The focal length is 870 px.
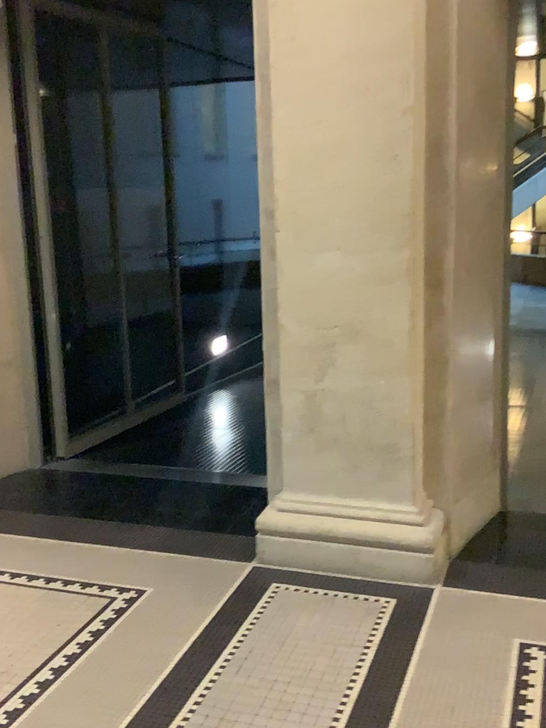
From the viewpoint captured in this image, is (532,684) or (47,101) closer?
(532,684)

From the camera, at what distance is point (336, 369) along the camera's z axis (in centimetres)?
336

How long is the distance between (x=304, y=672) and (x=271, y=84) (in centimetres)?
205

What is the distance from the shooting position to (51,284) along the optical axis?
4.67 m

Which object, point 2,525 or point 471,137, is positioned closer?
point 471,137

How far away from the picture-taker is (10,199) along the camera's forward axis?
14.9 feet

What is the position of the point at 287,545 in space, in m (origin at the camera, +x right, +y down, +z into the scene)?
(0.06, 0.72, 3.48)

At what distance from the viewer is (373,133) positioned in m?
3.12

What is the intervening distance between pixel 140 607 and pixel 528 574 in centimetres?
146

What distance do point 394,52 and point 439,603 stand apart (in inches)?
77.6

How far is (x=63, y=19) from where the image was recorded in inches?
178

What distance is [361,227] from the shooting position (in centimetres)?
321

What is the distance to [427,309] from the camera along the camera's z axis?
3267 millimetres

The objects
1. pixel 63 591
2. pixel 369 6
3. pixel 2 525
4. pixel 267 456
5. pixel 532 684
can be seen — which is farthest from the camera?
pixel 2 525

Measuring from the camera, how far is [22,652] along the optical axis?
2.89 meters

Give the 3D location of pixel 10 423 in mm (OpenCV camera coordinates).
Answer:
(-1415, 319, 4702)

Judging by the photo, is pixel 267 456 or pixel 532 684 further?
pixel 267 456

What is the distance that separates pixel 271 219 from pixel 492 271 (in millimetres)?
938

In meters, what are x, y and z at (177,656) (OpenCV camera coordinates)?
(-0.31, 0.94, 2.84)

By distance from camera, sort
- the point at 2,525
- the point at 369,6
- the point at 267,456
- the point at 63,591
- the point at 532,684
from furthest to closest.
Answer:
1. the point at 2,525
2. the point at 267,456
3. the point at 63,591
4. the point at 369,6
5. the point at 532,684

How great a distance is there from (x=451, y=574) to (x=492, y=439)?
28.0 inches

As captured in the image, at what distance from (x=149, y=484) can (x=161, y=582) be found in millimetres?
1104

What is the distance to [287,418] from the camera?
3.47 meters
